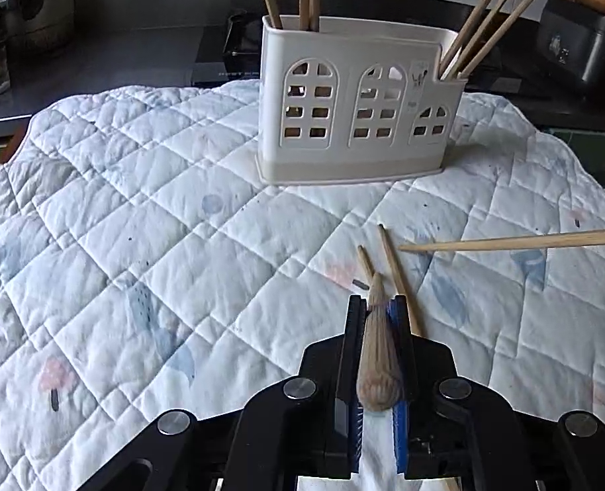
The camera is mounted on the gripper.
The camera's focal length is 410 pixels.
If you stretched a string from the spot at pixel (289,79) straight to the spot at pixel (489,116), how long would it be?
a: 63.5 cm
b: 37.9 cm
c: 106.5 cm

b

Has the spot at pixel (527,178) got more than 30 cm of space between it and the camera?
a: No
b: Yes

b

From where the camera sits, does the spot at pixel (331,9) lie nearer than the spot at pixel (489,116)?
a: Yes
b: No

b

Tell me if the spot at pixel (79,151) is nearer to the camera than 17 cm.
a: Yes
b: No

b

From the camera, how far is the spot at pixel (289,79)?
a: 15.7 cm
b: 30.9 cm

b

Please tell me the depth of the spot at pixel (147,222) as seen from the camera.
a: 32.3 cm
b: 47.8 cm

a

